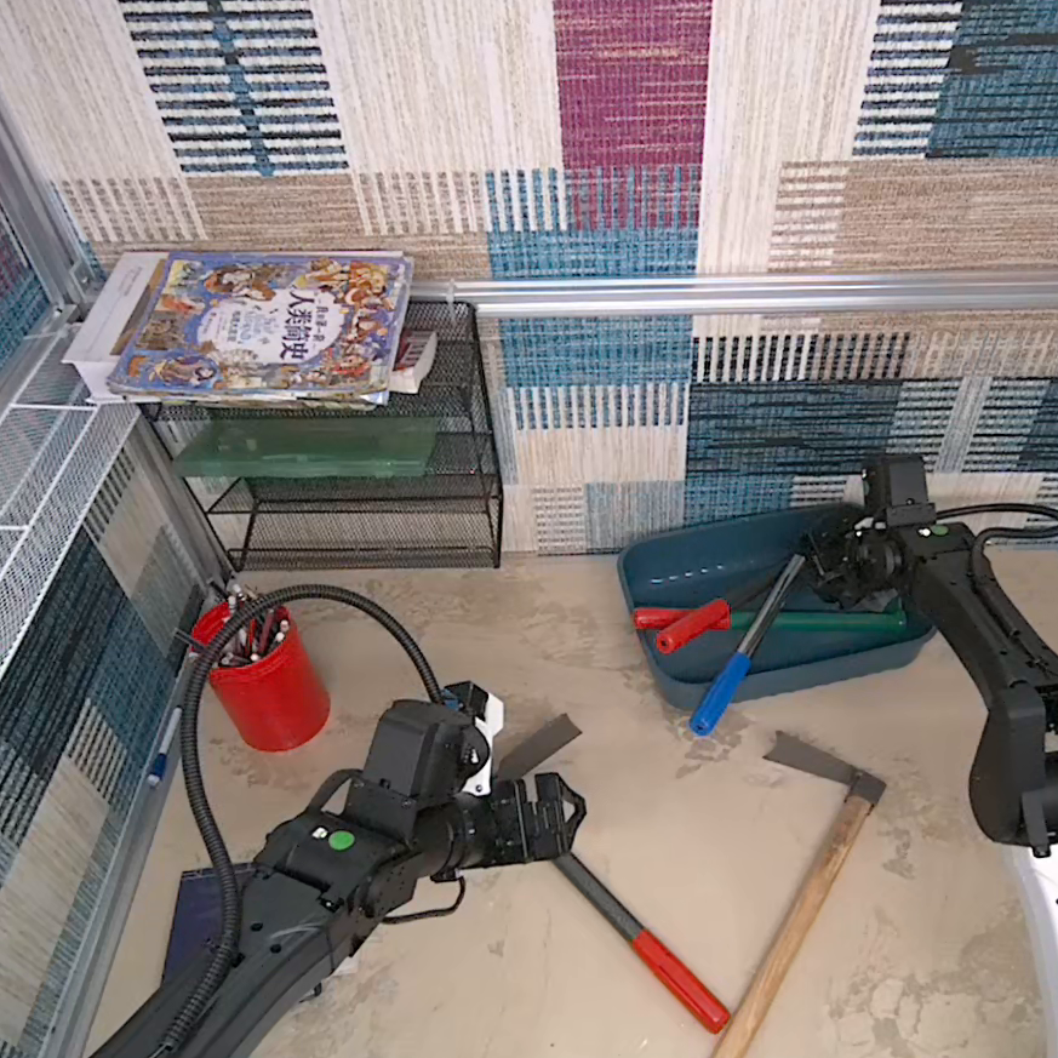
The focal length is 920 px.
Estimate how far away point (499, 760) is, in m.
0.96
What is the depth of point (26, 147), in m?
0.84
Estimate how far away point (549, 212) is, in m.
0.91
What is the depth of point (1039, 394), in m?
1.10
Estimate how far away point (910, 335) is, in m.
1.03
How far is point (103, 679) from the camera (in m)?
1.01
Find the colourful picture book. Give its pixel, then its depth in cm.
(309, 331), 81.2 cm
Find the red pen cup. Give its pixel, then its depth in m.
(266, 678), 0.947 m
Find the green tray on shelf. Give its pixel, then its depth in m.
(280, 446), 1.018 m
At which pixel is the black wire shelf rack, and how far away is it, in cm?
(447, 519), 122.3 cm
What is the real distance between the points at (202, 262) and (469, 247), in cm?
25.2
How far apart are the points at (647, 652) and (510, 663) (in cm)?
19.2
